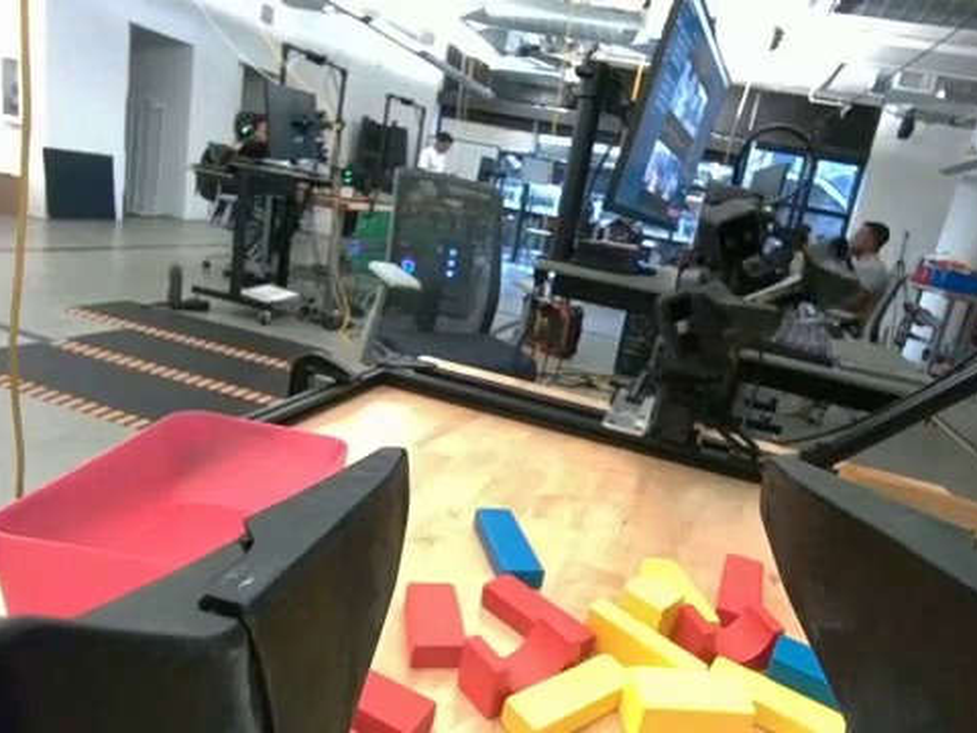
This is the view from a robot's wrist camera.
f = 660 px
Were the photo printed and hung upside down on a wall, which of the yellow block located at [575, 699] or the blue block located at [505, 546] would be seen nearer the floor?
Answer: the blue block
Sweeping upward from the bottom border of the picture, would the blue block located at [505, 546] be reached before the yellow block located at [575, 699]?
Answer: no
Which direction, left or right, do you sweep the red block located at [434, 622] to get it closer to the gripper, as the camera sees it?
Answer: right
